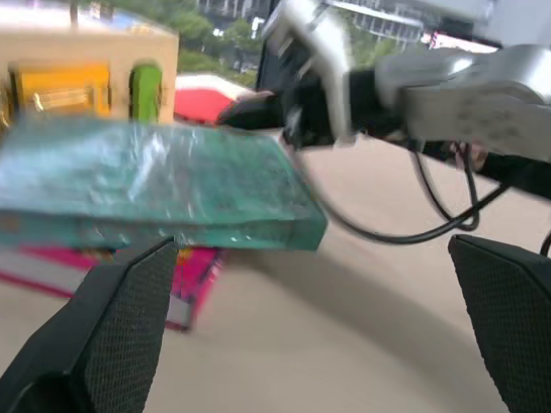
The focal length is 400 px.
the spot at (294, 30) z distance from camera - 27.1 cm
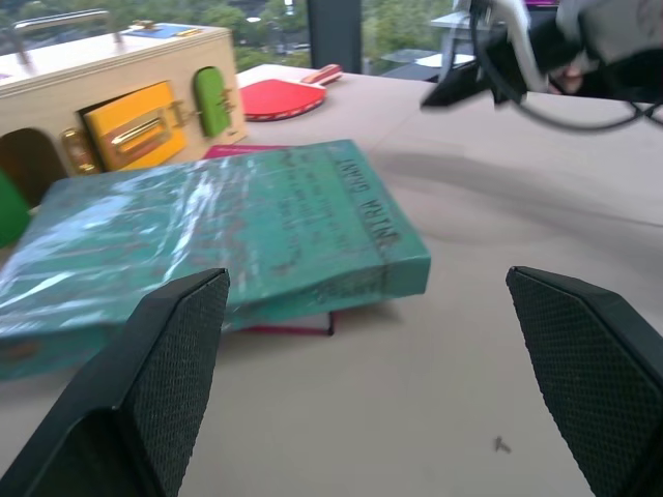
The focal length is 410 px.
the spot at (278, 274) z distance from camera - 21.9 cm
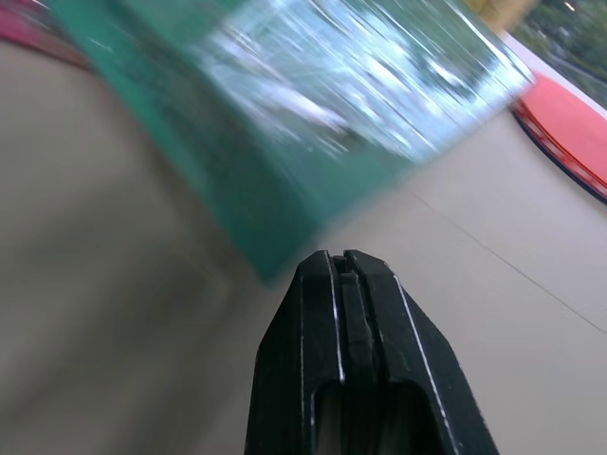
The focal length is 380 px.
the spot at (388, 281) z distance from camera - 7.3 cm
